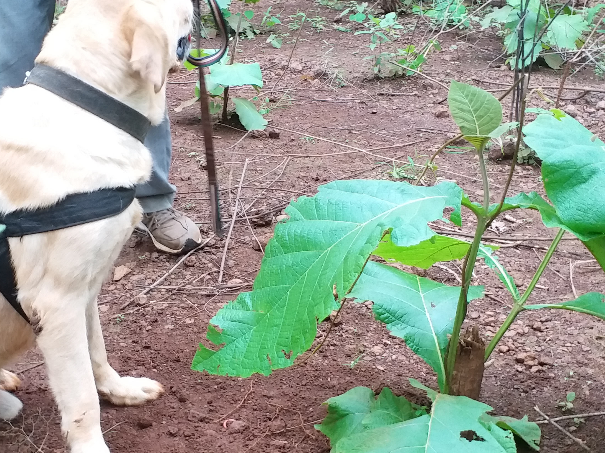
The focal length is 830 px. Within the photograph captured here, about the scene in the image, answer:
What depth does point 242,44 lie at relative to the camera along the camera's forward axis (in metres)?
7.34

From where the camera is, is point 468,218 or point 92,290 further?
point 468,218

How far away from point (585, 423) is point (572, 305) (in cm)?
53

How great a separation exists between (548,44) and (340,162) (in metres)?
1.88

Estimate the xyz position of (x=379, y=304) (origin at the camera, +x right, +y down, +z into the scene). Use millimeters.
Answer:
(228, 238, 2583)

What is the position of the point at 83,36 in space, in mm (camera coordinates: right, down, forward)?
(-692, -604, 2588)

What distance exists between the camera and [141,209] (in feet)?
10.2

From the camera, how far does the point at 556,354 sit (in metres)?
3.15

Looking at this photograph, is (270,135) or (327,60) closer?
(270,135)

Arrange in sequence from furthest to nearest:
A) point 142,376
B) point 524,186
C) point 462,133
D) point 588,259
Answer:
1. point 524,186
2. point 588,259
3. point 142,376
4. point 462,133

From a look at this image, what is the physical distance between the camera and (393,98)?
6141 millimetres

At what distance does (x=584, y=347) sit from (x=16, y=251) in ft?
6.78

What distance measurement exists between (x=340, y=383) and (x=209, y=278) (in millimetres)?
1015

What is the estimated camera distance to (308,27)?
7.87 metres

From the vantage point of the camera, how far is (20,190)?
2449 mm

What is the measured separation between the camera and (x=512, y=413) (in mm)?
2811

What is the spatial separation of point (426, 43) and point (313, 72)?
0.96 metres

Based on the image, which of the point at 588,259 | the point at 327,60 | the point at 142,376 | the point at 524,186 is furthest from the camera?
the point at 327,60

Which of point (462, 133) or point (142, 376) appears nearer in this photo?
point (462, 133)

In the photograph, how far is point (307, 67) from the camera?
22.1 feet

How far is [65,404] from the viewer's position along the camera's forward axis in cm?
258

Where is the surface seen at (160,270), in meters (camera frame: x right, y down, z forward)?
(-0.67, 0.21, 3.88)

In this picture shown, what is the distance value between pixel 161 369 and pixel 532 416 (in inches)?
53.0
